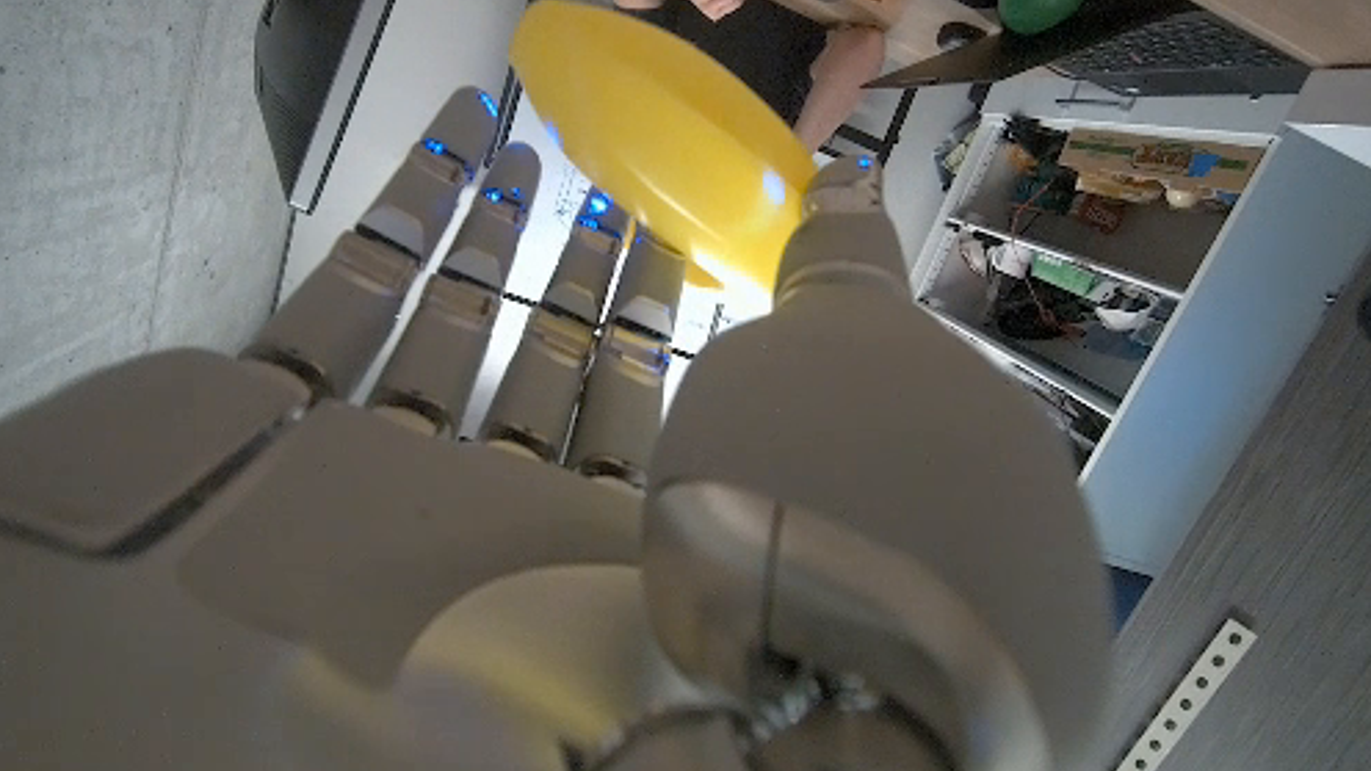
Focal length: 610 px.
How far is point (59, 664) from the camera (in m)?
0.045
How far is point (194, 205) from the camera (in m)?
1.471
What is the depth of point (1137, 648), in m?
0.993
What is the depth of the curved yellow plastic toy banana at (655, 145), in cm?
12.6
